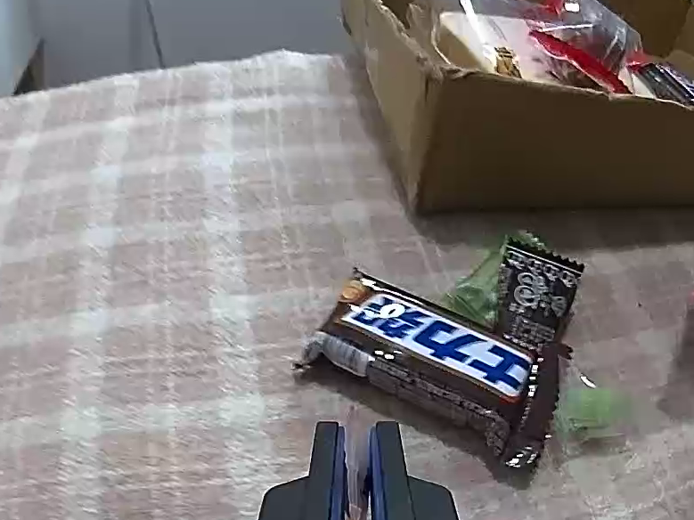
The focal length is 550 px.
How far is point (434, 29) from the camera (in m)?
0.237
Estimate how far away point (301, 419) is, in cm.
15.4
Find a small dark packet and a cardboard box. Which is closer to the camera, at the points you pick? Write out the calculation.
Small dark packet: at (384, 334), depth ≈ 15.2 cm
Cardboard box: at (473, 137), depth ≈ 18.1 cm
Compare the depths: 15.2 < 18.1
Closer to the camera: small dark packet
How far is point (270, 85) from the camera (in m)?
0.260
